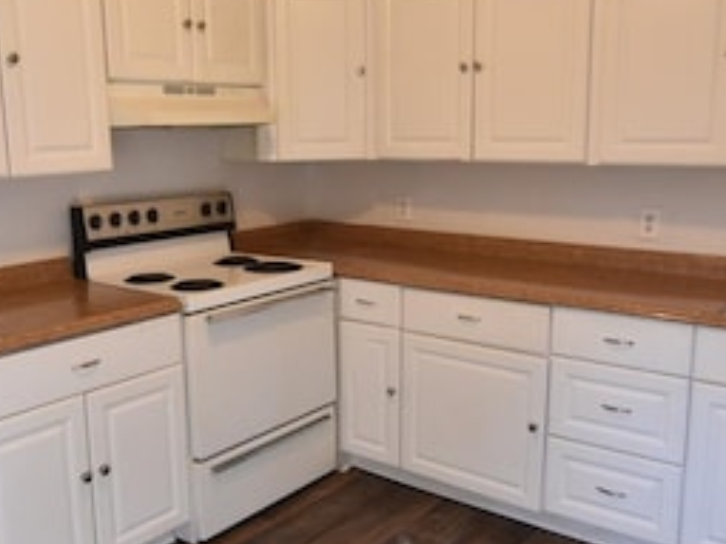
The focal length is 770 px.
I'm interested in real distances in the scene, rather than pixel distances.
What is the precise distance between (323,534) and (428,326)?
84 centimetres

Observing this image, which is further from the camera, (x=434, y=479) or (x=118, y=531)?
(x=434, y=479)

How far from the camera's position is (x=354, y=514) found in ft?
9.66

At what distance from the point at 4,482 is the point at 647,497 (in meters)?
1.96

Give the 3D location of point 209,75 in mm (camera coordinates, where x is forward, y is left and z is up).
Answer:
(2874, 578, 742)

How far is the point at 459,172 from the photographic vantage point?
3.41m

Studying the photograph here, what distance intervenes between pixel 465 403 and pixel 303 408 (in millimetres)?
643

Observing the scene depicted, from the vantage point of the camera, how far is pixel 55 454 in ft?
7.45

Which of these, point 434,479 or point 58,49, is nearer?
point 58,49

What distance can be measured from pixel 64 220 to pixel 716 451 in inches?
93.1

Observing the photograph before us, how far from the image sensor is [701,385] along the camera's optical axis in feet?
7.70

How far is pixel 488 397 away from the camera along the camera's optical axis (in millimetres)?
2795

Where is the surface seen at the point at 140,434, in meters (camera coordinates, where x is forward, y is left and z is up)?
(2.51, 0.72, -0.52)

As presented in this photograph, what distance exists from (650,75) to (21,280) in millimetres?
2290

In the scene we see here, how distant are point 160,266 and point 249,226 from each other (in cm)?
65

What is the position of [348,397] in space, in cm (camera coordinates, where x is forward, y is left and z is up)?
(318, 6, -51)

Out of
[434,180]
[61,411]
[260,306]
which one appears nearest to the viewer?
[61,411]

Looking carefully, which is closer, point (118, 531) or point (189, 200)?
point (118, 531)

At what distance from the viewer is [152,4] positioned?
8.73ft

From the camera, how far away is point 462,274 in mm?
2890

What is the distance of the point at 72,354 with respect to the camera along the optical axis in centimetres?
227

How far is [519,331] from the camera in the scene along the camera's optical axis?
2675 mm

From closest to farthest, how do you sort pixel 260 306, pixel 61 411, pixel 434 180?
pixel 61 411 < pixel 260 306 < pixel 434 180
